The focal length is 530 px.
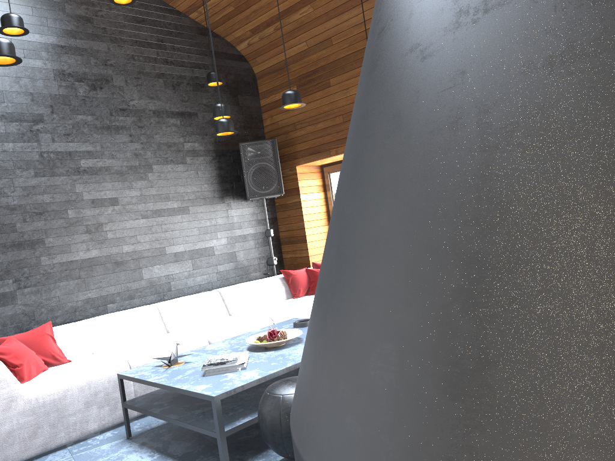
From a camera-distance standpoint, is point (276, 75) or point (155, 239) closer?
point (155, 239)

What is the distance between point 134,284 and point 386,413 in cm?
547

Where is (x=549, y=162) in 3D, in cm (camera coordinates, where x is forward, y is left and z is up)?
(46, -21, 6)

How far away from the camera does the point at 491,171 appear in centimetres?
50

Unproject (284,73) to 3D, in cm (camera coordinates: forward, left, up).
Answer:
(671, 28, 197)

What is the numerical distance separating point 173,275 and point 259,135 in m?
2.23

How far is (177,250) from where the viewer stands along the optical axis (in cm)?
604

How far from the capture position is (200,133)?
6.40 metres

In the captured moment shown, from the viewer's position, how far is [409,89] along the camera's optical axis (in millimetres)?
622

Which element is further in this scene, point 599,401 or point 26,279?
point 26,279

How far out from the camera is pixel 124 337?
449 centimetres

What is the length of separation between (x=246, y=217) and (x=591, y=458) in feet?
21.2

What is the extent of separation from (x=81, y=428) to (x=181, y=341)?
37.9 inches

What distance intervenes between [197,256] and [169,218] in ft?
1.83

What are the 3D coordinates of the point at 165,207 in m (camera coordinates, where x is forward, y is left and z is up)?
(5.98, 1.60, 0.25)

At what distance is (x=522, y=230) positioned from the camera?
18.4 inches

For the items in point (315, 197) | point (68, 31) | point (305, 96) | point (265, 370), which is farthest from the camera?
point (315, 197)

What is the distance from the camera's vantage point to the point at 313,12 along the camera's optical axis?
598cm

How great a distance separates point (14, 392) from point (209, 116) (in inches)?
160

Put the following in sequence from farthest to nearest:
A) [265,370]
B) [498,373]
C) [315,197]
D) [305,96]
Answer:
1. [315,197]
2. [305,96]
3. [265,370]
4. [498,373]

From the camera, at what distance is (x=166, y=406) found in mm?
3265

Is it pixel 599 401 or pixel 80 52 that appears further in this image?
pixel 80 52

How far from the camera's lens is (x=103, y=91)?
5601 millimetres
